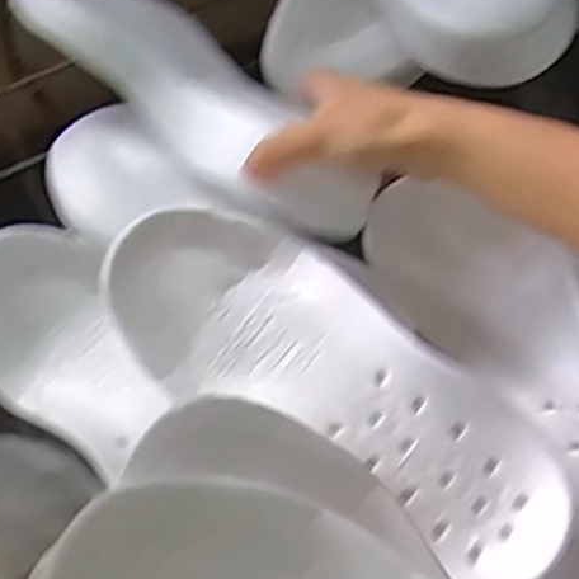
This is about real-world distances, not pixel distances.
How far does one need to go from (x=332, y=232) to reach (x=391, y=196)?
46 millimetres

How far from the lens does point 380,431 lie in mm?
461

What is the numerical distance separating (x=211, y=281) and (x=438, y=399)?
0.149 m

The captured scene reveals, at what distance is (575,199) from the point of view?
38.6 cm

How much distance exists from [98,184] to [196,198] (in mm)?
76

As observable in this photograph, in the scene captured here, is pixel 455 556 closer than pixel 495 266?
Yes

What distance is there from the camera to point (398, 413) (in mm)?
463

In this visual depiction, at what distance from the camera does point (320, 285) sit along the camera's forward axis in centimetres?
48.9

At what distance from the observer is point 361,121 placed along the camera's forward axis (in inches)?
17.33

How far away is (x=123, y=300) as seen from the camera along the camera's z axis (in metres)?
0.480

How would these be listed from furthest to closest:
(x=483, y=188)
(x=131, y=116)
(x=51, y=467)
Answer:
(x=131, y=116) > (x=51, y=467) > (x=483, y=188)

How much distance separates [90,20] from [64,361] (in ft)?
0.725

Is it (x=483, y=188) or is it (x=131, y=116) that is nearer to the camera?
(x=483, y=188)

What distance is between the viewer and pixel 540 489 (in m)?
0.444

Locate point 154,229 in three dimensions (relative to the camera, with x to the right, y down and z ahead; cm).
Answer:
(-8.0, -3.6, 49.0)

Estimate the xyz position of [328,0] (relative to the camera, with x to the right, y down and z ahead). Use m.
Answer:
(0.028, -0.208, 0.598)

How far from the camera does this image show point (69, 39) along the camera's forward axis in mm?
536

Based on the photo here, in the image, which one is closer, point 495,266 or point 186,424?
point 186,424

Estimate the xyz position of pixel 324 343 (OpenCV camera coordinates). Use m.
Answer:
(0.020, 0.031, 0.478)

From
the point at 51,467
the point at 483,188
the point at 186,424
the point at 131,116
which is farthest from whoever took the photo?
the point at 131,116

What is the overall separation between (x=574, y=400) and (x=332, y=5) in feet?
1.061

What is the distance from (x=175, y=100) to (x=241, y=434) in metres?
0.278

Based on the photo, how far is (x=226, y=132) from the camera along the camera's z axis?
517 millimetres
